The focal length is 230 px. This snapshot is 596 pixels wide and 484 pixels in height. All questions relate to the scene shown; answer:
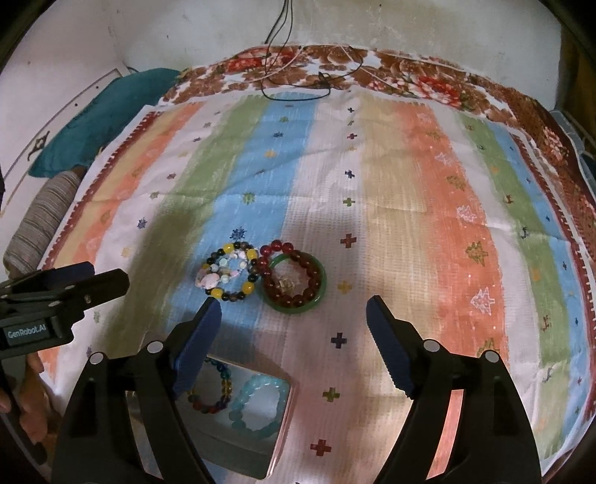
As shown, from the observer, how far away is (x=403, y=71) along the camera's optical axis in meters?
0.521

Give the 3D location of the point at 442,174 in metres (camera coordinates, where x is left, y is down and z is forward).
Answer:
(-0.247, -0.117, 0.322)

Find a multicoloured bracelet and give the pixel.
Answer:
(225, 376)

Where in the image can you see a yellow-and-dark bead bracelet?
(249, 287)

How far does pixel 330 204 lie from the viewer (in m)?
0.301

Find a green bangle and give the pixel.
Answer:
(298, 309)

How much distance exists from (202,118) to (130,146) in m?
0.244

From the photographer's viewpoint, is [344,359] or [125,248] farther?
[125,248]

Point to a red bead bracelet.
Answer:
[278,246]

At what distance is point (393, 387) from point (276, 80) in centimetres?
77.0

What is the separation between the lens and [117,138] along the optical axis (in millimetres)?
519

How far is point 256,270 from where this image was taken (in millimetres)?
254

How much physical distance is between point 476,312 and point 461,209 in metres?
0.158

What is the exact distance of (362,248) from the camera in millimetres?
262

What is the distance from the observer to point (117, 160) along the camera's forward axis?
466 mm

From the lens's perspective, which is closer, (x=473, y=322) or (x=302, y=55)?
(x=473, y=322)

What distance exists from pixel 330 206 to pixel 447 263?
171mm

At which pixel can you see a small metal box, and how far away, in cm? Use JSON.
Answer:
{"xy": [283, 421], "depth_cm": 16.8}

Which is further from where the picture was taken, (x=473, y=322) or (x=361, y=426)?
(x=473, y=322)

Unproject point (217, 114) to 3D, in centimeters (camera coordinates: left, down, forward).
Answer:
(20.2, -32.5, 49.0)

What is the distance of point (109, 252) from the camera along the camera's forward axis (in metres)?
0.296

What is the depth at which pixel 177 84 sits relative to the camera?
2.144 ft
